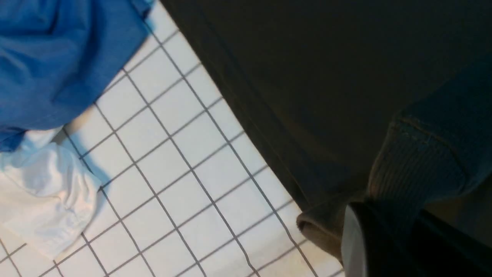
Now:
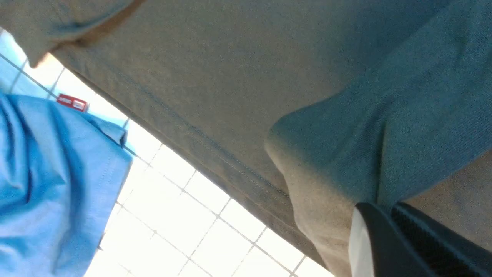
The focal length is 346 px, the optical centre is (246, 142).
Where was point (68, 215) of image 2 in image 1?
[79, 60]
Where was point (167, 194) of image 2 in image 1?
[168, 75]
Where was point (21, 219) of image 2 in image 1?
[39, 44]
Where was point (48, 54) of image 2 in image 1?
out of view
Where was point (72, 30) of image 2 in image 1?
out of view
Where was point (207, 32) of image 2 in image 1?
out of view
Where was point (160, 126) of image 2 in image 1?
[182, 14]
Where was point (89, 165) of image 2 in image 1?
[110, 25]
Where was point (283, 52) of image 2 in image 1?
out of view
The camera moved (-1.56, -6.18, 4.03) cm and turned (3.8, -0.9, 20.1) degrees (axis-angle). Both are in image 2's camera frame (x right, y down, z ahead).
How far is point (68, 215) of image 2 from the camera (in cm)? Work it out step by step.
Match in image 1: (79, 60)
Lens distortion: small
With the camera's turn undone = (79, 60) rotated by (-3.8, 0.9, -20.1) degrees = (73, 144)
Disparity in y = 144 - 215 = -71 px
Pixels from centre = 144 - 142 = 2 px
Depth = (focal length * move down - pixels from centre * move ahead) / disparity = (346 * (-6.18) - 2 * 4.03) / (-71) = (-2138.28 - 8.06) / (-71) = -2146.34 / (-71) = 30.2 cm
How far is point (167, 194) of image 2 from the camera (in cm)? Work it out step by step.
Match in image 1: (168, 75)
Lens distortion: small
With the camera's turn undone = (168, 75) rotated by (-3.8, 0.9, -20.1) degrees = (160, 128)
Disparity in y = 128 - 194 = -66 px
Pixels from centre = 128 - 142 = -14 px
Depth = (focal length * move down - pixels from centre * move ahead) / disparity = (346 * (-6.18) - (-14) * 4.03) / (-66) = (-2138.28 - (-56.42)) / (-66) = -2081.86 / (-66) = 31.5 cm
